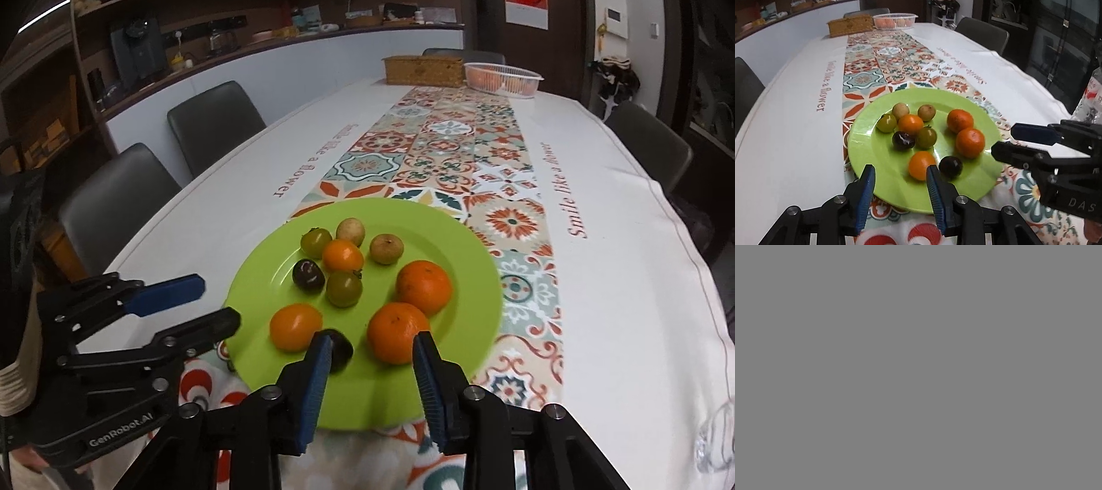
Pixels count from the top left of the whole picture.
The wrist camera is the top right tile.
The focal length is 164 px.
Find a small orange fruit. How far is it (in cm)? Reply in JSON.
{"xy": [920, 165], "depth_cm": 17.1}
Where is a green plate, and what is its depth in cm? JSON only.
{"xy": [865, 143], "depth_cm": 21.1}
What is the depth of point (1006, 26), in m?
1.56
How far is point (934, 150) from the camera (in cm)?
21.5
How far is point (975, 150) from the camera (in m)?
0.18
